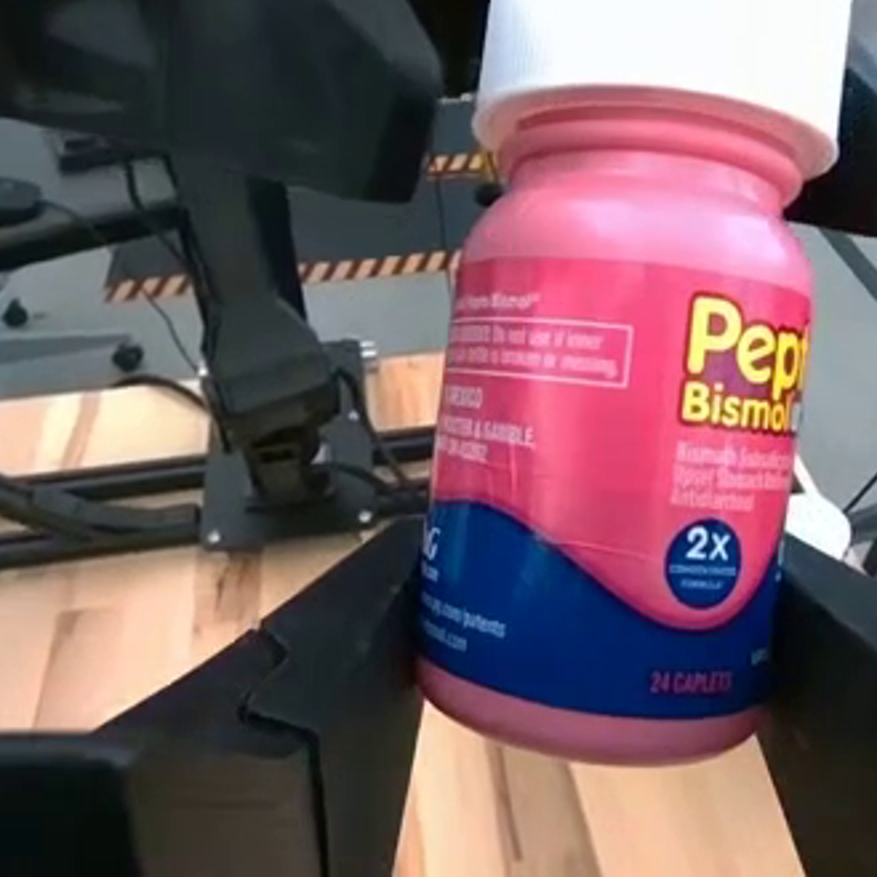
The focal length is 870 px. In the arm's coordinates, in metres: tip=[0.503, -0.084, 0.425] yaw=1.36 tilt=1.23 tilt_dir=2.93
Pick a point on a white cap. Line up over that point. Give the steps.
White cap: at (691, 6)
Spot straight below the gripper: (588, 547)
Error right in the picture: about 0.007 m
Error up in the picture: about 0.015 m
Picture right, in the arm's axes = (cos(yaw), sin(yaw)) = (cos(1.36), sin(1.36)) = (0.209, 0.978)
Picture up, in the arm's axes = (-sin(yaw), cos(yaw)) = (-0.978, 0.209)
Move = error right * picture right + error up * picture up = 0.007 * (0.209, 0.978) + 0.015 * (-0.978, 0.209) = (-0.013, 0.010) m
New position = tip + move = (0.503, -0.084) + (-0.013, 0.010) = (0.490, -0.074) m
Distance to move = sqrt((-0.013)^2 + 0.010^2) = 0.016 m
Lined up before moving (within 0.02 m)? 0.016 < 0.02, so yes
